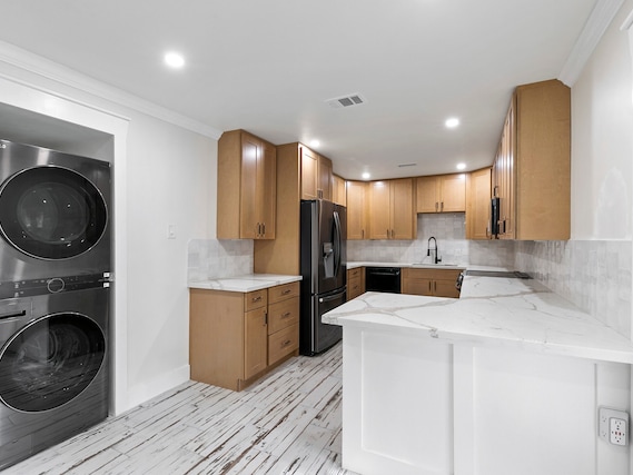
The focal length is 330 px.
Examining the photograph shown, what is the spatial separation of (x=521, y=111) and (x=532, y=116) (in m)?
0.08

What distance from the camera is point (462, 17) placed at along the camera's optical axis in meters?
1.57

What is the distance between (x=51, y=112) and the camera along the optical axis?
2008 mm

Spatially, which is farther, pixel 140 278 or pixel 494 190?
pixel 494 190

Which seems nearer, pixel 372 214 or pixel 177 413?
pixel 177 413

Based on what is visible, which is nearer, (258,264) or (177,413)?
(177,413)

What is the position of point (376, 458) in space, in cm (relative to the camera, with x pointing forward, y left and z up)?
(167, -30, -111)

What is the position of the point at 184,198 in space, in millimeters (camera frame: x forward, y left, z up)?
(2906, 1165, 343)

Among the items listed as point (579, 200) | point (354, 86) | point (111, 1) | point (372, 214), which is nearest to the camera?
point (111, 1)

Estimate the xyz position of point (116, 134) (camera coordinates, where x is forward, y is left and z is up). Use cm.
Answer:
(236, 143, 74)

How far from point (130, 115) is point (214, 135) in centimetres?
82

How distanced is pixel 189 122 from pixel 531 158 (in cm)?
265

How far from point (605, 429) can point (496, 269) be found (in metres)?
3.32

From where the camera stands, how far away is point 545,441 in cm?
137

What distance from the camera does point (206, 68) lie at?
203 cm

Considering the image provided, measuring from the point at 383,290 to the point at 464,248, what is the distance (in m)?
1.45

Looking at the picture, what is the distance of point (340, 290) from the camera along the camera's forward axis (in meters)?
4.02

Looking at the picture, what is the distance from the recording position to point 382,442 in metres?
1.67

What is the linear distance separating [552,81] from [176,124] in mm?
2777

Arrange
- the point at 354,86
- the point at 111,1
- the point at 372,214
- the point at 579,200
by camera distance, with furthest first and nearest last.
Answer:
1. the point at 372,214
2. the point at 354,86
3. the point at 579,200
4. the point at 111,1

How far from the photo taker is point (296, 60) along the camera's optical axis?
1.95 meters

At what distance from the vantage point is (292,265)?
3.59 meters

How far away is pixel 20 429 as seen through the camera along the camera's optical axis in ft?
5.93
